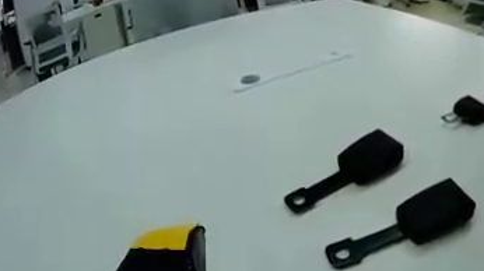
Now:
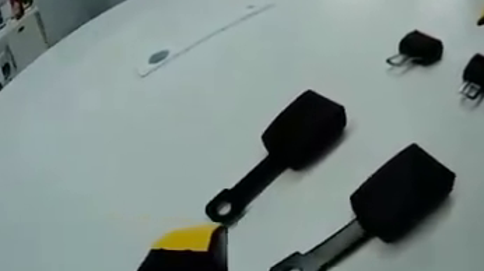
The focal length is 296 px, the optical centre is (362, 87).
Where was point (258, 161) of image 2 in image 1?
[331, 173]
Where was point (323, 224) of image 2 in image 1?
[372, 223]
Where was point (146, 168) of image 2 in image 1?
[235, 162]
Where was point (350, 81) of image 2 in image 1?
[410, 128]
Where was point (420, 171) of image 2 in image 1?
[451, 198]
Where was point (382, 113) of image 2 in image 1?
[431, 156]
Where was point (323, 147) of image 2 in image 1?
[383, 172]
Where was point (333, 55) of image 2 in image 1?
[400, 106]
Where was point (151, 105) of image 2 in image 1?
[243, 116]
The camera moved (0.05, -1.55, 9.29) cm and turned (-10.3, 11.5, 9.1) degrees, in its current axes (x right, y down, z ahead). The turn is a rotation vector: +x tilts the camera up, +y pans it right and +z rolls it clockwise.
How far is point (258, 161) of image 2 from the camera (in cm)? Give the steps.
Match in image 1: (331, 173)
Lens distortion: too large to triangulate
Depth by eye ~ 25.8 cm
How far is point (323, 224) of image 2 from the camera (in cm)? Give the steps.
Match in image 1: (372, 223)
Lens distortion: too large to triangulate
Depth by eye ~ 21.2 cm
